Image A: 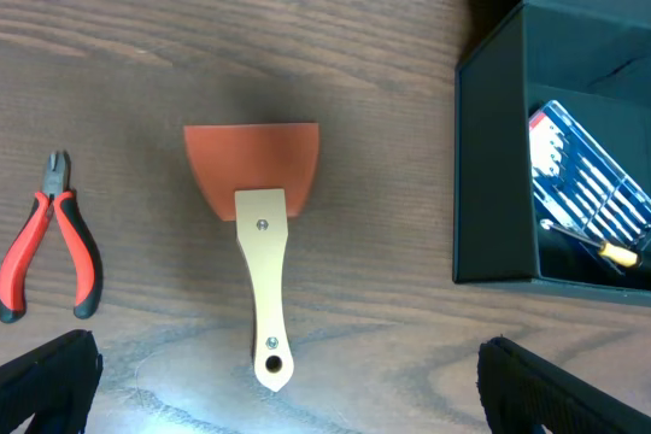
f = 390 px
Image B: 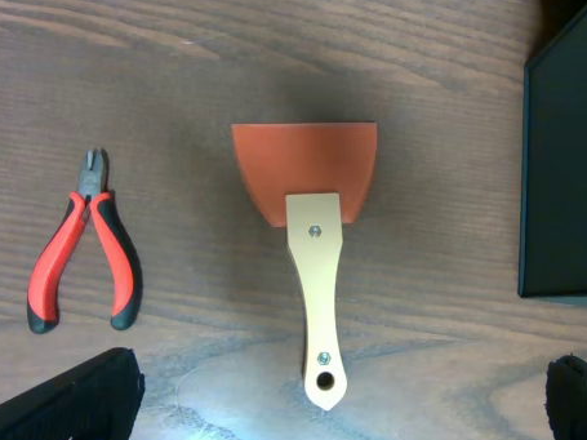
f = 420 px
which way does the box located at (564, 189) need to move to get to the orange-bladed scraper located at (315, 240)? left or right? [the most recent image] left
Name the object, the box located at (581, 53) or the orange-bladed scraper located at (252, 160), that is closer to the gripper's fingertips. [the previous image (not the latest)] the orange-bladed scraper
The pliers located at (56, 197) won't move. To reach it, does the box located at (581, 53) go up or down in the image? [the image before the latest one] down
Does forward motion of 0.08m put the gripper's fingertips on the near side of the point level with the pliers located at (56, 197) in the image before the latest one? yes
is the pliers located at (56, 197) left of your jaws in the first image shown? yes
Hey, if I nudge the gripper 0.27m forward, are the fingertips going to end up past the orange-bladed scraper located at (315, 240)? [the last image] yes
